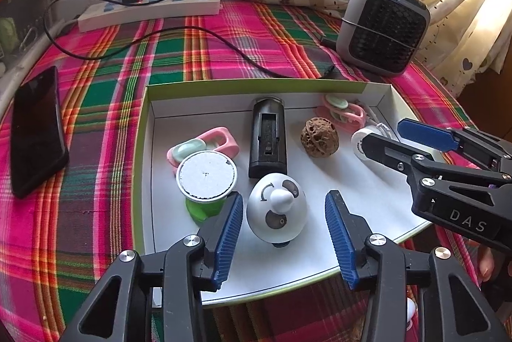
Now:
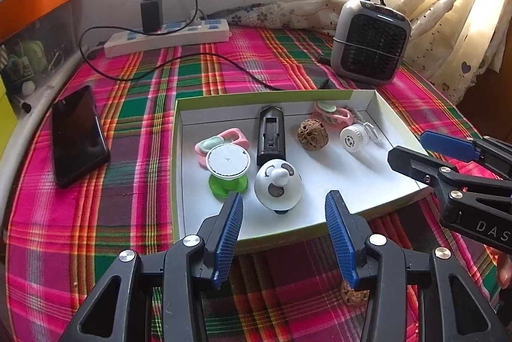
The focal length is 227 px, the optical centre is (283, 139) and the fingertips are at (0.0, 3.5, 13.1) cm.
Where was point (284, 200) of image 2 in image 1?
[285, 231]
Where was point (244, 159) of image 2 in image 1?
[229, 173]
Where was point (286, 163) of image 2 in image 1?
[289, 179]
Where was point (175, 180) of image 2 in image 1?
[141, 196]
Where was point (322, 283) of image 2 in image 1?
[329, 326]
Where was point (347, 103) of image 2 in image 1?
[358, 97]
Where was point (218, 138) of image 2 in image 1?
[198, 142]
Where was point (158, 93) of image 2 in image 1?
[129, 75]
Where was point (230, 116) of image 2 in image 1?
[216, 107]
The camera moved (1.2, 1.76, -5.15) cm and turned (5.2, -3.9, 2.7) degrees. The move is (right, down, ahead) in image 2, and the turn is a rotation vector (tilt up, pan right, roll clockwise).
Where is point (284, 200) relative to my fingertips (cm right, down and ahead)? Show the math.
In image 1: (285, 231)
Lens distortion: small
Corrected for the turn = (285, 231) rotated by (-5.2, 3.9, -2.7) degrees = (306, 256)
Parallax in y = 256 - 200 = 56 px
Pixels from centre = 256 - 139 = 117 px
Depth = (focal length · move down - pixels from centre · move ahead) / parallax = (227 · 1.76 - 117 · (-5.15)) / 56 = (399.52 - (-602.55)) / 56 = 1002.07 / 56 = 17.9 cm
Right of the camera ≈ 0.1 cm
Down from the camera ≈ 5.0 cm
Offset = (right, down, depth) - fingertips = (0.1, 5.0, 17.9) - (0.0, 3.5, 13.1) = (0.1, 1.5, 4.8) cm
Between the fingers? no
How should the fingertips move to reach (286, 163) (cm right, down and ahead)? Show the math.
In image 1: (289, 179)
Lens distortion: small
Corrected for the turn = (289, 179) rotated by (-5.2, 3.9, -2.7) degrees = (307, 200)
Parallax in y = 200 - 163 = 37 px
Pixels from centre = 200 - 139 = 61 px
Depth = (focal length · move down - pixels from centre · move ahead) / parallax = (227 · 1.76 - 61 · (-5.15)) / 37 = (399.52 - (-314.15)) / 37 = 713.67 / 37 = 19.3 cm
Right of the camera = (x - centre x) · depth / focal length = (286 - 283) · 19.3 / 227 = 0.3 cm
Down from the camera = (y - centre y) · depth / focal length = (163 - 139) · 19.3 / 227 = 2.0 cm
Offset = (right, down, depth) - fingertips = (0.3, 2.0, 19.3) - (0.0, 3.5, 13.1) = (0.3, -1.5, 6.2) cm
Between the fingers? no
